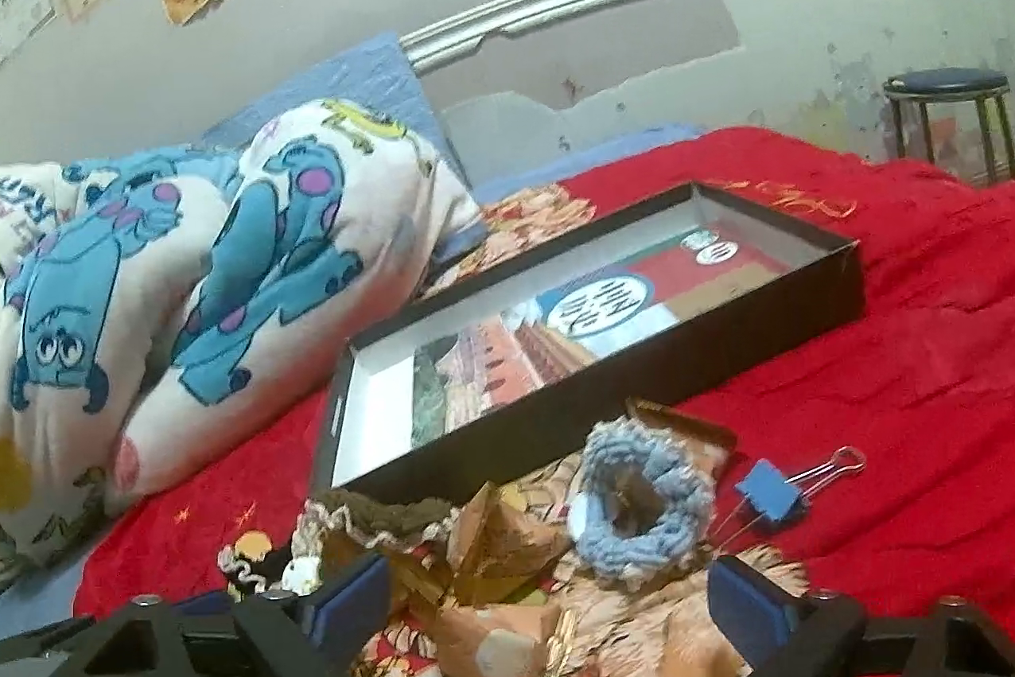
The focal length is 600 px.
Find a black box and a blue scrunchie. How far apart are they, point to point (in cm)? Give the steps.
Black box: pixel (775, 282), depth ~ 27.6 cm
Blue scrunchie: pixel (621, 446), depth ~ 22.1 cm
Offset across the image ~ 11.6 cm
Depth offset = 27.6 - 22.1 = 5.5 cm
Straight-line distance = sqrt(offset across the image**2 + depth offset**2) = sqrt(11.6**2 + 5.5**2) = 12.8 cm
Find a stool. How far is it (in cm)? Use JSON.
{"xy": [939, 83], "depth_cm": 85.8}
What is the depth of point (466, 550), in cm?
22.2
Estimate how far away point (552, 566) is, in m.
0.24
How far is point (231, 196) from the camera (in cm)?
58.1
